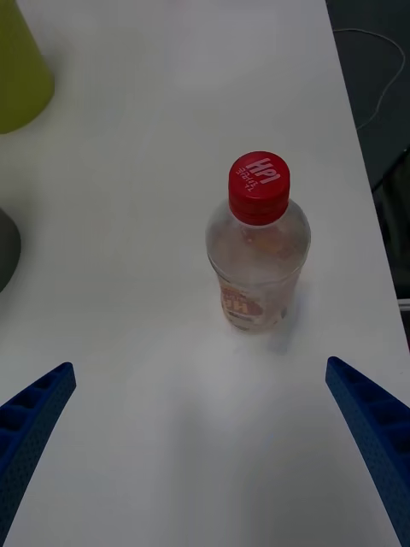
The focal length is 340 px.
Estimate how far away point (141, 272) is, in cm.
38.4
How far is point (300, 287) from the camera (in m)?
0.353
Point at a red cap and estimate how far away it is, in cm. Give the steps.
Position in the image: (256, 184)
Edge pixels: (259, 151), (259, 226)
Span in the image = 226 - 151 = 75 px
Physical span ~ 3.7 cm
Distance from the camera = focal length * physical span / span in the image = 340 * 3.7 / 75 = 16.8 cm
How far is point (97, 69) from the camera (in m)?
0.519
